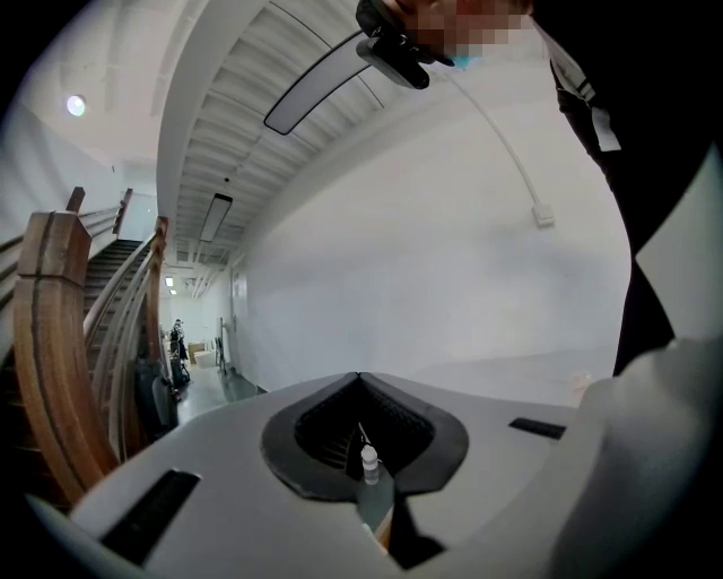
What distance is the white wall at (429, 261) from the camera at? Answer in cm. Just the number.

77.7

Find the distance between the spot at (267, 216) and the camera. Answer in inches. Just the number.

73.9

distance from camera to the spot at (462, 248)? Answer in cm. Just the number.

68.6

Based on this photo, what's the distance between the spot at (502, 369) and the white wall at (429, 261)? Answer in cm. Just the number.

59.1

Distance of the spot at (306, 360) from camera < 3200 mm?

yes

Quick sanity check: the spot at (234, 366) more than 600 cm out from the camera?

no

